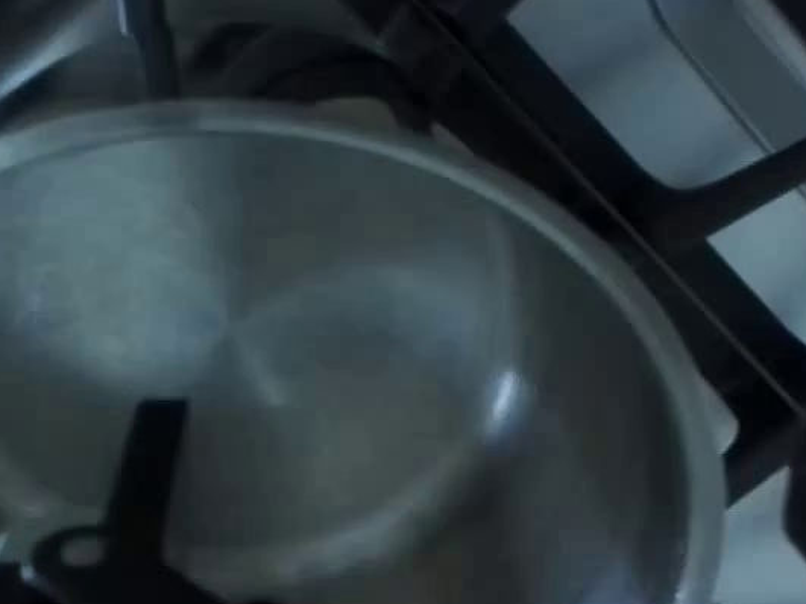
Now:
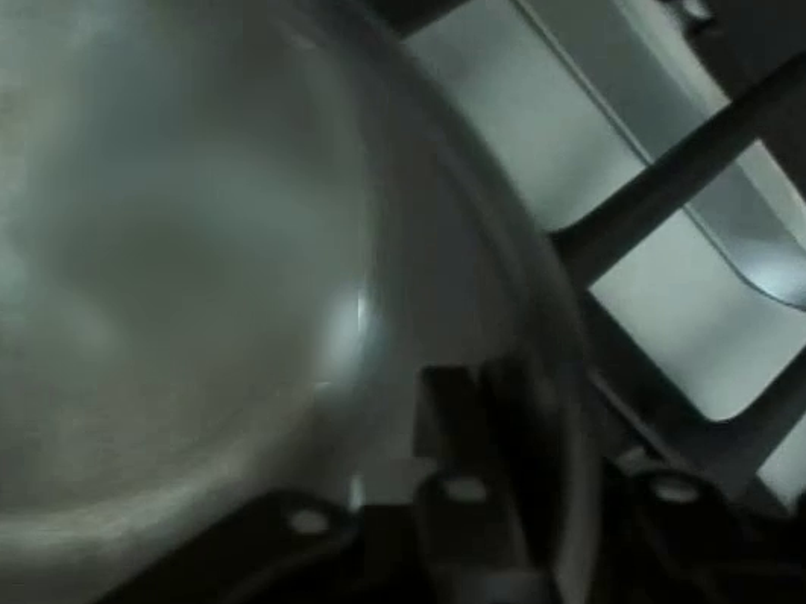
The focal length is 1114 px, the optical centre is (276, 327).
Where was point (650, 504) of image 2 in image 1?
on the gripper
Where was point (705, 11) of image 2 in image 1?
out of view
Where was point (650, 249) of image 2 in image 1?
out of view
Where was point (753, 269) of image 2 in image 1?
out of view
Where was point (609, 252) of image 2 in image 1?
out of view
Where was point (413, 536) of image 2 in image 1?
on the gripper
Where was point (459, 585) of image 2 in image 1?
on the gripper
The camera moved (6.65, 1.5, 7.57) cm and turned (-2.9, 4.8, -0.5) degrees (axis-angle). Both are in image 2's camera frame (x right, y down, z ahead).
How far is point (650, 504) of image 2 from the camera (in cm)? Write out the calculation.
Same point in image 1: it moves with the camera, so can't triangulate
Depth by eye ≈ 12.4 cm
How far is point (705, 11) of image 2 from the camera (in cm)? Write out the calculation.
Same point in image 1: out of view, so can't triangulate
Depth by eye ≈ 26.9 cm
